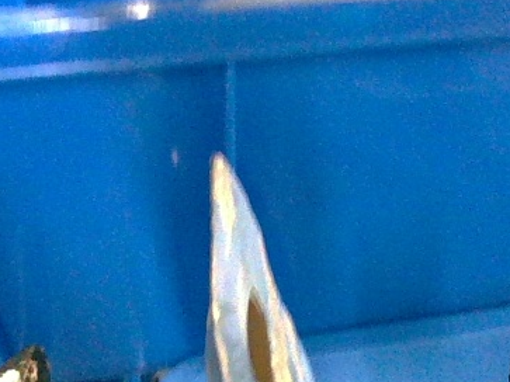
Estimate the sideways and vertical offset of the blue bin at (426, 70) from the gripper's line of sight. 5.3 centimeters right; 2.2 centimeters up
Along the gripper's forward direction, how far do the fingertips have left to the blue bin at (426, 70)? 10.9 centimeters
